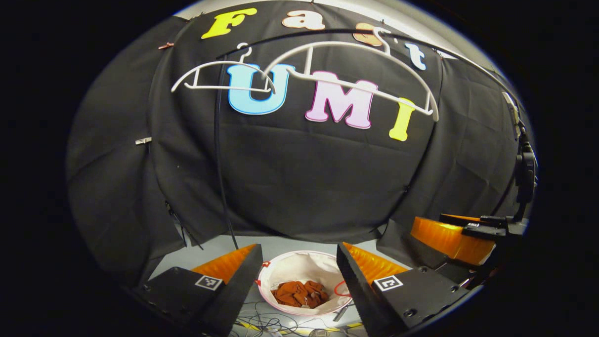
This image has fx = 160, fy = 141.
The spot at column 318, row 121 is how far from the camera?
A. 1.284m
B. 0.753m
B.

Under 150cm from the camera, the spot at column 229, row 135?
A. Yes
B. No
A.

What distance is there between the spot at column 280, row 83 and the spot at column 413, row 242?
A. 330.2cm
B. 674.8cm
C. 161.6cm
C.

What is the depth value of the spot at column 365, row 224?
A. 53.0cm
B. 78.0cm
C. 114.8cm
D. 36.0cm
C.

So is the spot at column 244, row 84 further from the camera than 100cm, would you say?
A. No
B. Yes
A.

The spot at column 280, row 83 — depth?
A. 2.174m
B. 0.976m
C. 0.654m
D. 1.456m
C.

